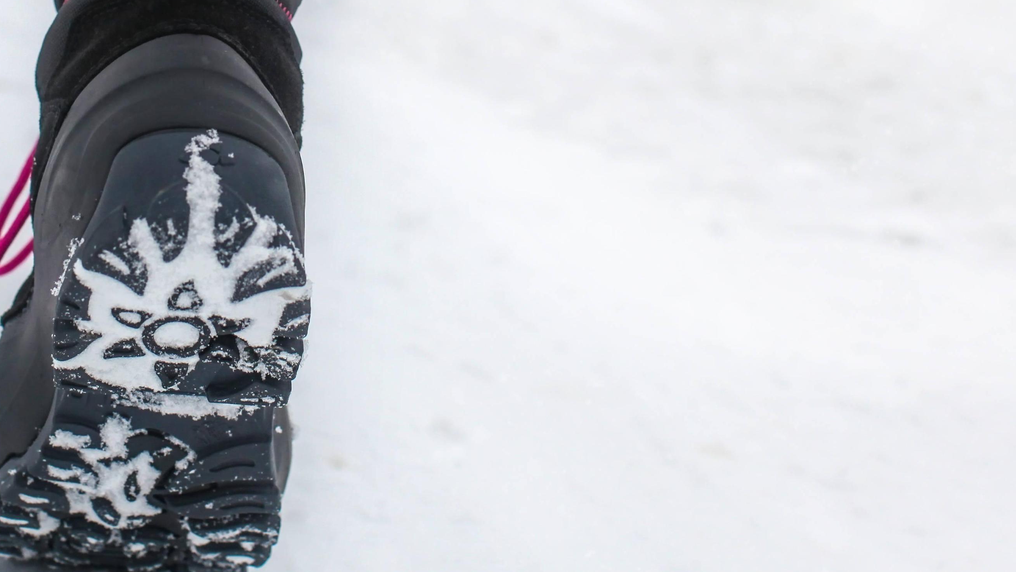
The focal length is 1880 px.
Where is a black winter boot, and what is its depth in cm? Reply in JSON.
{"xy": [159, 152], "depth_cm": 67.2}
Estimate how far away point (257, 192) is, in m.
0.673
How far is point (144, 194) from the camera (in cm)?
66.6
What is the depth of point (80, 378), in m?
0.682
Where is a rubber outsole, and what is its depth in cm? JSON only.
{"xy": [165, 370], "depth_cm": 68.2}
